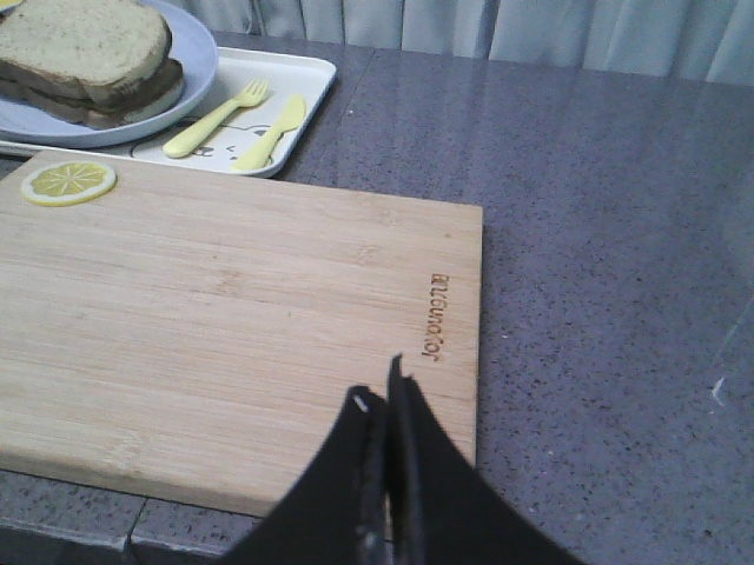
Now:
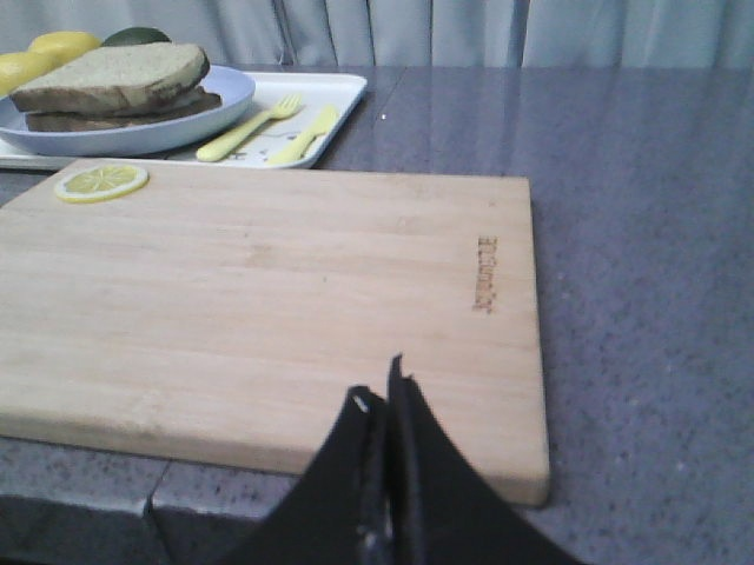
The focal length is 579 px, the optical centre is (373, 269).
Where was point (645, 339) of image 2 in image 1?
[567, 387]
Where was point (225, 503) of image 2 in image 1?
[196, 541]
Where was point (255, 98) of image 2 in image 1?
[221, 76]
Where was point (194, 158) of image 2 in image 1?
[162, 152]
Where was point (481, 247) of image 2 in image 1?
[434, 286]
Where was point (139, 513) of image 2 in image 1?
[120, 548]
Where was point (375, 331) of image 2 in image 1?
[334, 376]
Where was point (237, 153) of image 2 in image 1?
[204, 148]
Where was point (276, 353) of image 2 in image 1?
[243, 396]
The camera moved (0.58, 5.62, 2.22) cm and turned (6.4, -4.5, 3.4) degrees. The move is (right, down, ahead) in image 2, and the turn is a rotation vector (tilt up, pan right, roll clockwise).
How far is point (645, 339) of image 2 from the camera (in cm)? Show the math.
Match in image 1: (567, 387)
Lens distortion: small
Corrected for the turn = (567, 387) rotated by (-6.4, 4.5, -3.4) degrees = (635, 447)
Shift in y = 447 - 339 = 108 px
Pixels from centre = 447 - 269 = 178 px
Depth = (focal length * move down - pixels from centre * move ahead) / shift = (579 * 5.62 - 178 * 2.22) / 108 = (3253.98 - 395.16) / 108 = 2858.82 / 108 = 26.5 cm
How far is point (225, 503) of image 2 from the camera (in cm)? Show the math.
Match in image 1: (196, 541)
Lens distortion: small
Corrected for the turn = (196, 541) rotated by (-6.4, 4.5, -3.4) degrees = (254, 627)
Shift in y = 627 - 503 = 124 px
Pixels from centre = 627 - 269 = 358 px
Depth = (focal length * move down - pixels from centre * move ahead) / shift = (579 * 5.62 - 358 * 2.22) / 124 = (3253.98 - 794.76) / 124 = 2459.22 / 124 = 19.8 cm
